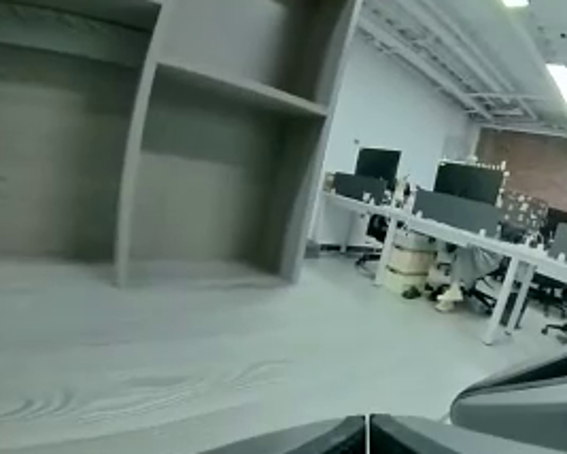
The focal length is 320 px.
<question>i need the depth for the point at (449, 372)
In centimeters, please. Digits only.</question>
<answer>29.2</answer>
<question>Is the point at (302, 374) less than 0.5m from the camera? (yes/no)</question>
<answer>yes</answer>
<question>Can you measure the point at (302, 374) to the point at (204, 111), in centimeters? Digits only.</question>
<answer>41.7</answer>
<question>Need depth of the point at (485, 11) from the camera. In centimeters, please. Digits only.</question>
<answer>234.3</answer>
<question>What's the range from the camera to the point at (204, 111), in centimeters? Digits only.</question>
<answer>50.7</answer>
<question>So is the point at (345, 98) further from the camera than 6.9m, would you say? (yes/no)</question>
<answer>no</answer>
